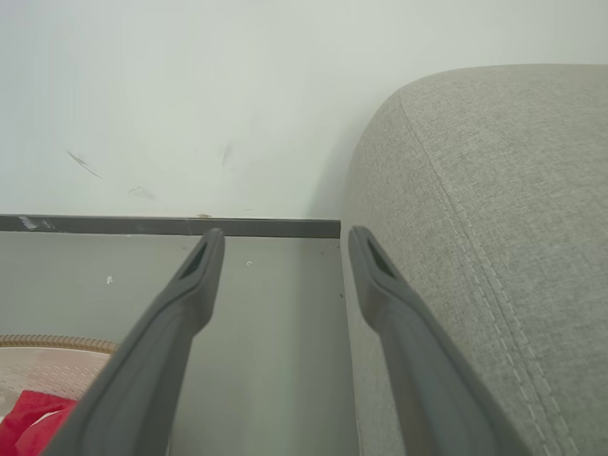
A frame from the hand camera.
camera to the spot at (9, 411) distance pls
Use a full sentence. The camera is separated from the spot at (9, 411) by 33.4 centimeters.
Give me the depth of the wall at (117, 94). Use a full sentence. The wall at (117, 94) lies at roughly 39.3 centimeters from the camera.
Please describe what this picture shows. The picture shows two gripper fingers above a plain floor, with a fabric-upholstered piece of furniture on the right, a wall with a skirting board behind, and part of a rimmed container holding an item of cloth at the lower left.
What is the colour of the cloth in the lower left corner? The cloth is red.
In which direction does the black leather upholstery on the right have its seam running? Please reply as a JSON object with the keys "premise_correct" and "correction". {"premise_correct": false, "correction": "The upholstery on the right is grey woven fabric, not black leather; its stitched seam runs diagonally from the upper left towards the lower right."}
